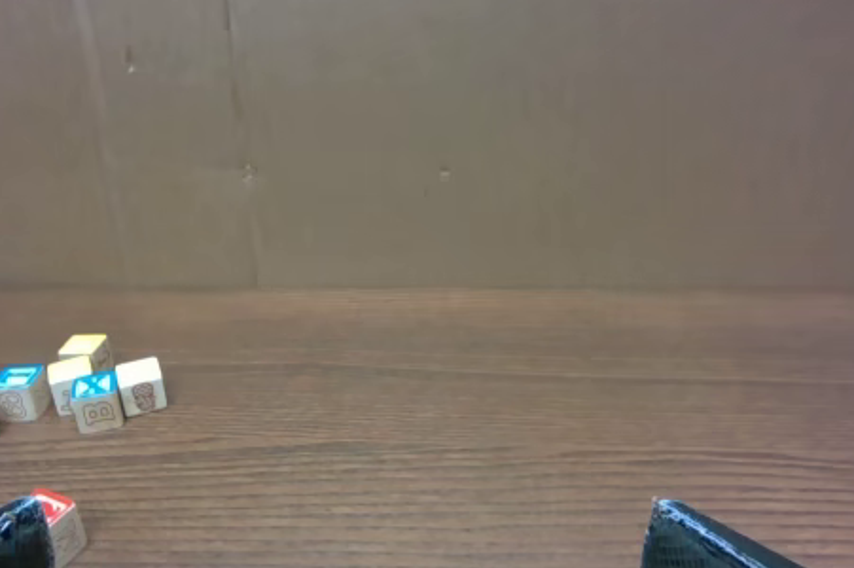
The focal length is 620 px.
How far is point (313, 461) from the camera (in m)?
0.394
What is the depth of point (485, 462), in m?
0.384
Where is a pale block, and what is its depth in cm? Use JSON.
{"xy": [72, 368], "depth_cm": 45.7}
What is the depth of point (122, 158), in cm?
60.9
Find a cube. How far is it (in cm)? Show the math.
Position in the image: (17, 389)
Edges: (17, 365), (22, 422)
Size in pixels = sqrt((22 - 17)^2 + (422 - 365)^2) = 57 px
Real size ≈ 4.2 cm
Distance = focal length * real size / size in pixels = 620 * 4.2 / 57 = 45.7 cm
